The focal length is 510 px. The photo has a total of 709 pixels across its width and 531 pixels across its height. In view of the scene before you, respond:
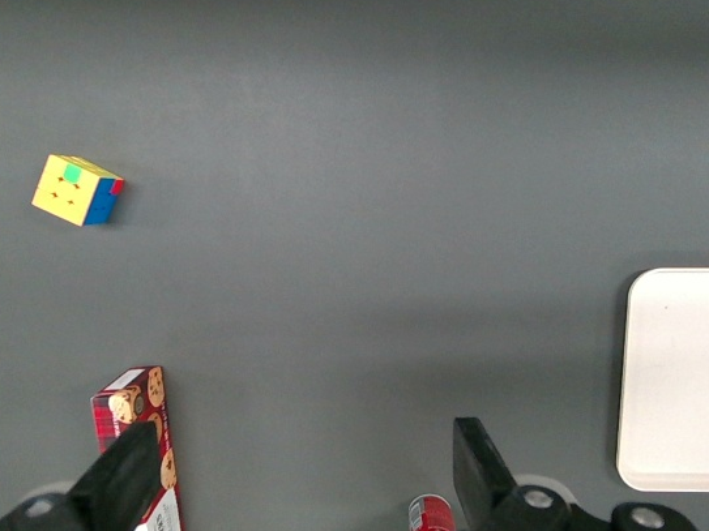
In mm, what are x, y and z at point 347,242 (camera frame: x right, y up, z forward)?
(-8, 27, 575)

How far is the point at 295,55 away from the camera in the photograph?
54.8 centimetres

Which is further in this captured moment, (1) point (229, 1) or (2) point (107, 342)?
(2) point (107, 342)

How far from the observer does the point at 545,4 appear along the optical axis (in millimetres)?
541

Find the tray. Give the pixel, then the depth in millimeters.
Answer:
(688, 382), 594 millimeters

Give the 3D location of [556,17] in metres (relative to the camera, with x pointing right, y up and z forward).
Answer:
(0.217, 0.266, 0.543)

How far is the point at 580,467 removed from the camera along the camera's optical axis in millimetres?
611

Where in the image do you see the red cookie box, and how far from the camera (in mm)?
[133, 398], 523 mm

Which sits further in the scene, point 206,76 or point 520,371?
point 520,371

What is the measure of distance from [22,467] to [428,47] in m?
0.694

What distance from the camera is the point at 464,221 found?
57.2 centimetres

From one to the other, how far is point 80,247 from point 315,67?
339 millimetres

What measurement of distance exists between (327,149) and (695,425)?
0.533 metres

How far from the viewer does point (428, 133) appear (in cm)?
55.9

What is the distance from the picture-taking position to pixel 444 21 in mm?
544

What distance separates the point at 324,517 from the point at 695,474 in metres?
0.443

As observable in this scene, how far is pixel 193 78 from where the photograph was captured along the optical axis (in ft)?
1.807

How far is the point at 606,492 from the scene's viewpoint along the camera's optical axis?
0.615m
